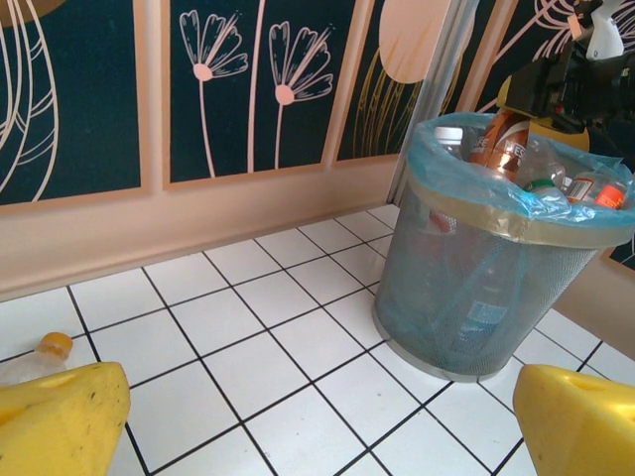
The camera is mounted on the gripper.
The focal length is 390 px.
Question: Swinging the camera right or left: which one points it more away from the brown bottle at (499,149)?
(A) left (B) right
Answer: (A) left

Question: If this picture were projected onto a screen, which side would the bin at (477,268) be on for the audience in front: right or left?
(A) right (B) left
Answer: (A) right

